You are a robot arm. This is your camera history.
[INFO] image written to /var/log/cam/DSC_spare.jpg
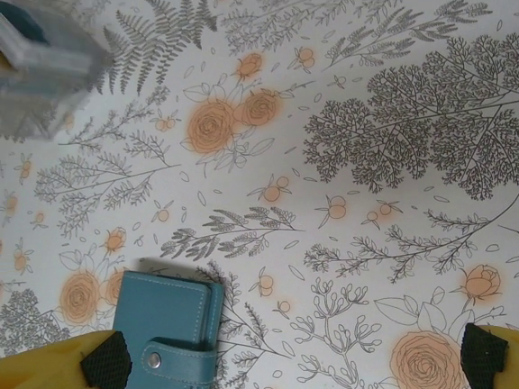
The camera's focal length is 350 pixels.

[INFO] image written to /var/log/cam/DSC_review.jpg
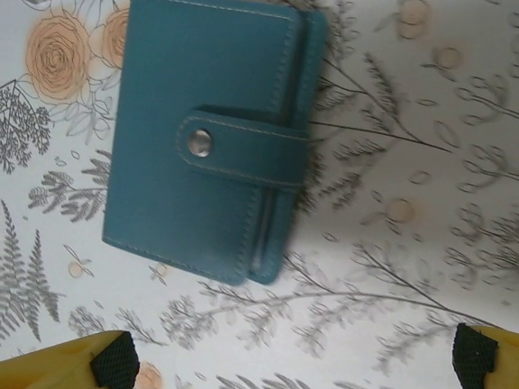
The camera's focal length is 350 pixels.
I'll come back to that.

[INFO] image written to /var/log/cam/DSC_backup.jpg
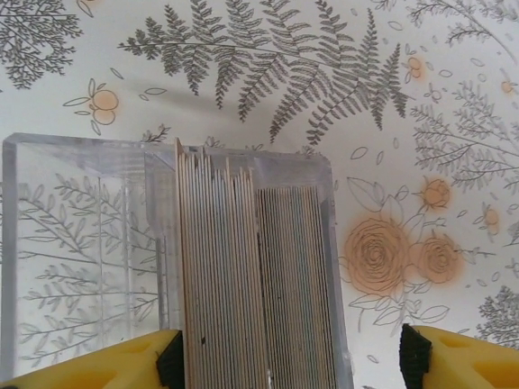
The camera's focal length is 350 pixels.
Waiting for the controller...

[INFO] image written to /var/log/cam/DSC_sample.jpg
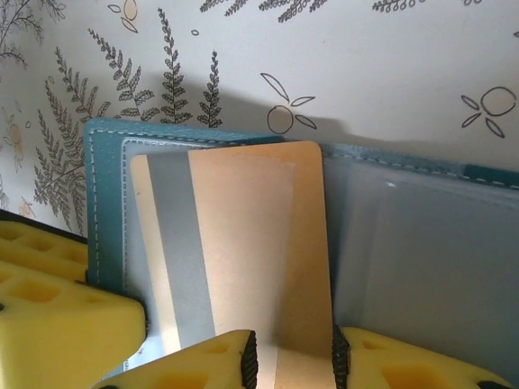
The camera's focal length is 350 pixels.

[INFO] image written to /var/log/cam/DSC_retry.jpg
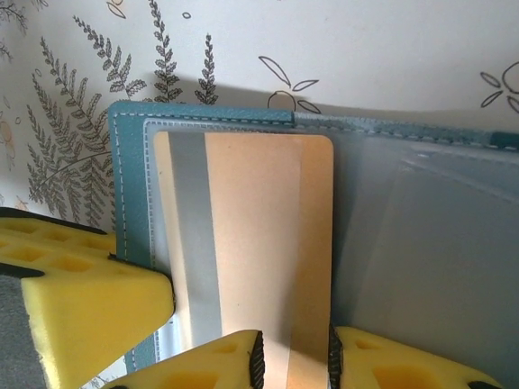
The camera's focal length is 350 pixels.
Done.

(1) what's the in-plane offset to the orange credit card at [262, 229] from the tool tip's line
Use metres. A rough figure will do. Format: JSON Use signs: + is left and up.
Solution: {"left_m": 0.01, "up_m": 0.03}
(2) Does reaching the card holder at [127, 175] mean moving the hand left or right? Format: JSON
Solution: {"estimate": "left"}
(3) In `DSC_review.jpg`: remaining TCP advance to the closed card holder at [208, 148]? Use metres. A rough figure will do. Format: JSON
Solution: {"estimate_m": 0.06}
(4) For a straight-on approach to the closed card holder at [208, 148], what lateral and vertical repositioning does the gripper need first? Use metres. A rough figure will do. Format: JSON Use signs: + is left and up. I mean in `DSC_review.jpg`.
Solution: {"left_m": 0.03, "up_m": 0.04}
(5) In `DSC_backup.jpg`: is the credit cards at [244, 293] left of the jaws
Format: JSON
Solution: {"estimate": true}
